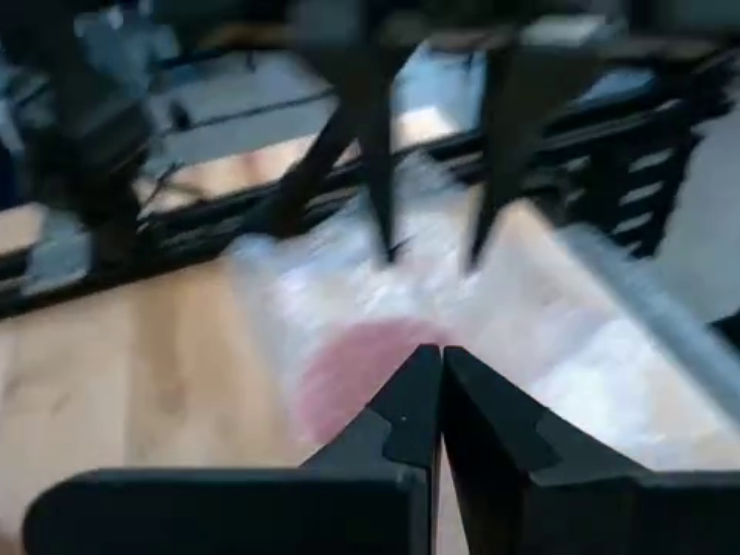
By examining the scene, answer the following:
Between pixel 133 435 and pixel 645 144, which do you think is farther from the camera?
pixel 645 144

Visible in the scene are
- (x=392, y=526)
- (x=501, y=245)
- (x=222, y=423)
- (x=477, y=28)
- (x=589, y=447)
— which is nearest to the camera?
(x=392, y=526)

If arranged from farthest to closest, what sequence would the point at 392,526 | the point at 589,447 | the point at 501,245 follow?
the point at 501,245 > the point at 589,447 > the point at 392,526

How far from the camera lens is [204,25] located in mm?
184

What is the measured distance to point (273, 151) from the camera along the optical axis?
0.592 meters

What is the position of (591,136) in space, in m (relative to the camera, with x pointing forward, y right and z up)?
(0.511, 0.233, 0.148)

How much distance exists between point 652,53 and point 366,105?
101mm

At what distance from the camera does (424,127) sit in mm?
573

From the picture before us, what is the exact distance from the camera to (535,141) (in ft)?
0.608

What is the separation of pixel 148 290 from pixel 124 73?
178mm

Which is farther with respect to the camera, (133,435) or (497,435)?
(133,435)

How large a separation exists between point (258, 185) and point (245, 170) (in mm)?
66

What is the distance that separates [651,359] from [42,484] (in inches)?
16.31

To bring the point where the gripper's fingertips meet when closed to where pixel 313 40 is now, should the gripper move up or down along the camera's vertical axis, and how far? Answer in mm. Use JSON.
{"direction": "up", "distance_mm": 104}

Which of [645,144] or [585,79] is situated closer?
[585,79]

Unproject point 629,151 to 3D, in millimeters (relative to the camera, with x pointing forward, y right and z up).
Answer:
(533, 287, 139)

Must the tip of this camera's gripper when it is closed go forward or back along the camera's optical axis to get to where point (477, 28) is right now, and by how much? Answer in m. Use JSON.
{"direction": "forward", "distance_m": 0.065}

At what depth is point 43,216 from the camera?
54.9 centimetres

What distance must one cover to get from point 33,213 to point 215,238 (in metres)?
0.246

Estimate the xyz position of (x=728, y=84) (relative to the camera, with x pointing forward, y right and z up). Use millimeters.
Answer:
(526, 396, 214)

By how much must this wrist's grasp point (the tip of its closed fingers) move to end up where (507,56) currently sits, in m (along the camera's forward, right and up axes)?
(0.069, 0.033, 0.100)

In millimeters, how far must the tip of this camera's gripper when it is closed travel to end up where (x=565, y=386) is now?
262

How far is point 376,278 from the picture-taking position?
1.386 ft

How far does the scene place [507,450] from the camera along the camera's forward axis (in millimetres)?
61

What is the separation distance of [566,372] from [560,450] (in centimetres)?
30.9

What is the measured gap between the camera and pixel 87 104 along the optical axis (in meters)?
0.356

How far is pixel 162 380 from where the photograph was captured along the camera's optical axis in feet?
1.224
